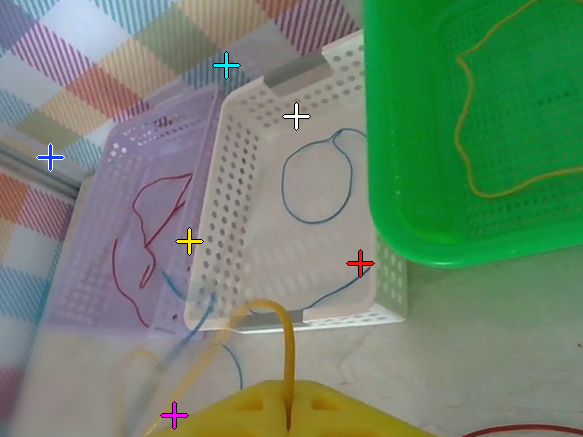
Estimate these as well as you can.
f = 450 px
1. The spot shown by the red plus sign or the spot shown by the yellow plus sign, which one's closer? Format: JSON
{"value": "spot shown by the red plus sign"}
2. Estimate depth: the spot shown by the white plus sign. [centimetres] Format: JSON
{"value_cm": 57.1}
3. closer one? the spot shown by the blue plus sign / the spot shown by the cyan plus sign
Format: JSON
{"value": "spot shown by the cyan plus sign"}
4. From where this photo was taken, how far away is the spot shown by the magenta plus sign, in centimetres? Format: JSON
{"value_cm": 50.7}
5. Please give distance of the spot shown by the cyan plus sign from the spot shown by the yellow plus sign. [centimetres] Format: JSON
{"value_cm": 28.9}
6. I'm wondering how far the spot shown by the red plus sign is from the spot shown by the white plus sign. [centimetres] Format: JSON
{"value_cm": 22.4}
